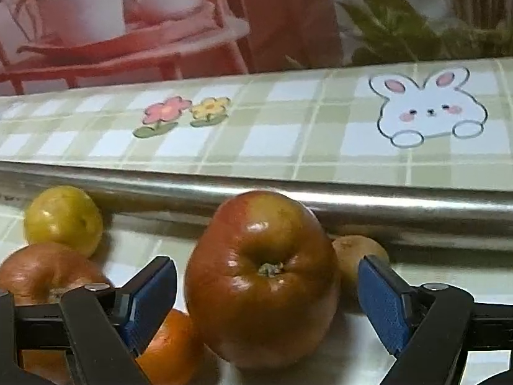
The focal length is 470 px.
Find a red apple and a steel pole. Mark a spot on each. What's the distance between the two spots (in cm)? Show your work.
Red apple: pixel (263, 278), depth ≈ 15.7 cm
Steel pole: pixel (474, 213), depth ≈ 19.5 cm
Difference across the image ≈ 9.6 cm
Depth difference = 19.5 - 15.7 = 3.8 cm
Straight-line distance = sqrt(difference across the image^2 + depth difference^2) = sqrt(9.6^2 + 3.8^2) = 10.3 cm
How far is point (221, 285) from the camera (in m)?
0.157
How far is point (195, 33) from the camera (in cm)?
60.1
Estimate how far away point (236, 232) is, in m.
0.162
